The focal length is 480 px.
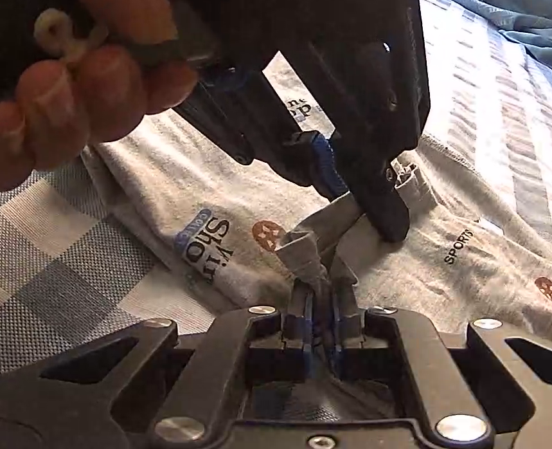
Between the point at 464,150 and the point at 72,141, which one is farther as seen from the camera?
the point at 464,150

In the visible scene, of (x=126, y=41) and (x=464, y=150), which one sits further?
(x=464, y=150)

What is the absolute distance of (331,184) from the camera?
0.609 feet

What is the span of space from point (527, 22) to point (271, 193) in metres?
0.972

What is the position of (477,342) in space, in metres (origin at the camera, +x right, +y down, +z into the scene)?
(0.037, 0.023, 0.082)

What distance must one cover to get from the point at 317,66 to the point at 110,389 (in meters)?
0.105

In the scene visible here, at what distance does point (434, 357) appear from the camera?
77mm

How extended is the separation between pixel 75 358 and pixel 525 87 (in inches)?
26.07

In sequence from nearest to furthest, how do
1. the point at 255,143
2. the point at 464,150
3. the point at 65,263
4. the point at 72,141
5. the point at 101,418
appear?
1. the point at 101,418
2. the point at 72,141
3. the point at 65,263
4. the point at 255,143
5. the point at 464,150

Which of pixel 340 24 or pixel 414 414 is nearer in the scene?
pixel 414 414

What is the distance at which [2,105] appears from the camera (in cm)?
9.8

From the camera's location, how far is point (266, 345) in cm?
9.7

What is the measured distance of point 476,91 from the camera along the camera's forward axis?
474mm

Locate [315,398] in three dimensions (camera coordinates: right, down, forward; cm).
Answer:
(1.1, 5.2, 13.8)

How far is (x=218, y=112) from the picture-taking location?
0.567ft

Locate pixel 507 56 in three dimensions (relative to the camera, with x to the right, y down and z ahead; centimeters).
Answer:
(38.5, -27.5, 70.0)

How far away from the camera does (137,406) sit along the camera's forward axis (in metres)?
0.071

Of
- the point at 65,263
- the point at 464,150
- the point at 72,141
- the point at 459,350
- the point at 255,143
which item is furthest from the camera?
the point at 464,150

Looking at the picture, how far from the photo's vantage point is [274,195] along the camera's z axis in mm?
221

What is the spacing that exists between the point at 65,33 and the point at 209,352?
0.082 m

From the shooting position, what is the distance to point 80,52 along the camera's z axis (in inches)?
4.24

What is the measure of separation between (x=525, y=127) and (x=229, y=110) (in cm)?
38.9

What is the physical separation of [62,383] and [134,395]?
0.039 feet
